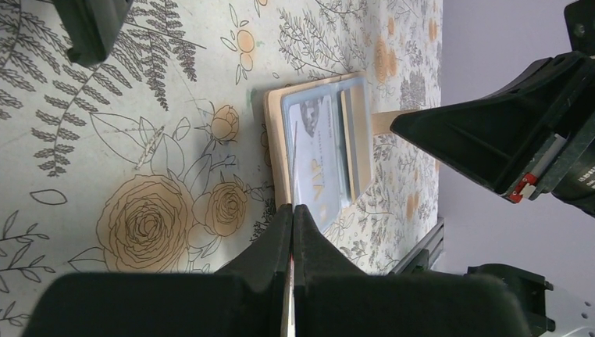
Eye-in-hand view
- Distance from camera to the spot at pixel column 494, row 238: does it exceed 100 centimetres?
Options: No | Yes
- No
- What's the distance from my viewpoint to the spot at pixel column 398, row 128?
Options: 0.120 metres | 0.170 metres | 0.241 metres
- 0.241 metres
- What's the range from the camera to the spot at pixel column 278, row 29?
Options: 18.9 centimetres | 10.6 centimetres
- 18.9 centimetres
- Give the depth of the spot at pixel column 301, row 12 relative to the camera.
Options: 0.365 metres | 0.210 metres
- 0.210 metres
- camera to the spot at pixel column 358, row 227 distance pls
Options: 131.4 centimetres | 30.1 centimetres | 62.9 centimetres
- 30.1 centimetres
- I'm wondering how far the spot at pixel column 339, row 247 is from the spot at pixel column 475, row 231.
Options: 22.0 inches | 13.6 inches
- 22.0 inches
